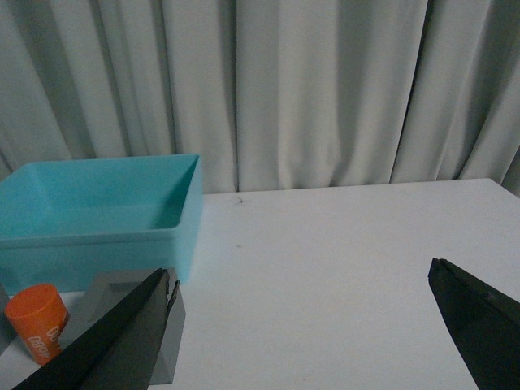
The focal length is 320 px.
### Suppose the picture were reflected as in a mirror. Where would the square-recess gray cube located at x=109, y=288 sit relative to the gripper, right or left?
right

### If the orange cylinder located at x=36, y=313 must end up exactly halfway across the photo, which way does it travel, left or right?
right

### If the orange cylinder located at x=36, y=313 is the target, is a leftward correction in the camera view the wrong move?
no

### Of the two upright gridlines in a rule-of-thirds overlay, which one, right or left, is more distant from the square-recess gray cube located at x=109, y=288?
right

